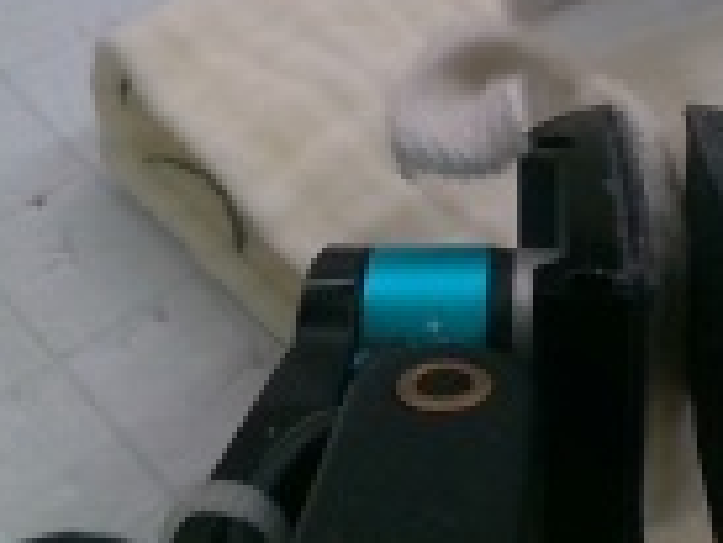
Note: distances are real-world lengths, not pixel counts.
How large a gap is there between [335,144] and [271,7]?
3.3cm

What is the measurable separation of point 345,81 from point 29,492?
0.066 m

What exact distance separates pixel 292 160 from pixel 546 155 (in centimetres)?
6.0

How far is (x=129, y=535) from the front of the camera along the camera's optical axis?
0.137 metres

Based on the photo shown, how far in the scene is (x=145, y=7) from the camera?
189 mm

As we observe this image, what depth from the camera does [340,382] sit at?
0.080m

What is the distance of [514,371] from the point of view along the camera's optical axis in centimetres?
7.1

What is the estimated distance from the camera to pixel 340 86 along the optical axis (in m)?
0.162

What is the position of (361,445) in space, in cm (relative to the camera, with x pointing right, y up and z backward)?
(0.0, -1.0, -6.6)

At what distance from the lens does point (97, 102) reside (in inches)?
6.52

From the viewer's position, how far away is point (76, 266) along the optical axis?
0.519 feet

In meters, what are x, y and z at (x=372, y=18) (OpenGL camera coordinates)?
(0.002, 0.039, -0.174)

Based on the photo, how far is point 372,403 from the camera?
69 millimetres

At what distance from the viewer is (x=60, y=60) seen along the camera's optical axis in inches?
7.12

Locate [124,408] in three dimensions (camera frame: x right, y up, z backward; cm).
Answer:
(-2.8, -1.6, -14.6)

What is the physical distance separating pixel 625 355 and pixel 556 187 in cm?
1.8
